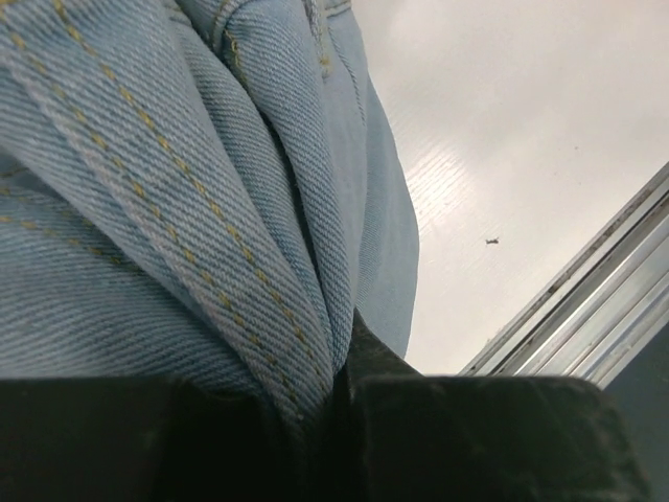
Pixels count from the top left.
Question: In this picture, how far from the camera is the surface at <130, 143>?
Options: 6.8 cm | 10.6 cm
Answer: 6.8 cm

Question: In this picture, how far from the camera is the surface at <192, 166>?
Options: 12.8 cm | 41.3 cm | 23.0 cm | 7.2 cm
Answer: 7.2 cm

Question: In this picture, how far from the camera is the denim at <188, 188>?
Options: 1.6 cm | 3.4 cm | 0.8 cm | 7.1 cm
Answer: 7.1 cm

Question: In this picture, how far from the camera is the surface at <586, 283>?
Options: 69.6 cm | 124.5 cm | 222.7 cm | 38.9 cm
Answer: 38.9 cm

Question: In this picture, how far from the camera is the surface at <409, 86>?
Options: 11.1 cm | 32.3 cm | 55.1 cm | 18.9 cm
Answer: 32.3 cm

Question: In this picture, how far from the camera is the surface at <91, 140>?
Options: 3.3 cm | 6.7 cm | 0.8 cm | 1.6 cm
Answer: 6.7 cm

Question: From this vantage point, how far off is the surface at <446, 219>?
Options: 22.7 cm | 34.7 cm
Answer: 34.7 cm

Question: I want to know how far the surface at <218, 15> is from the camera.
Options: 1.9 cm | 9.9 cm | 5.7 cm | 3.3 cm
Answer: 9.9 cm

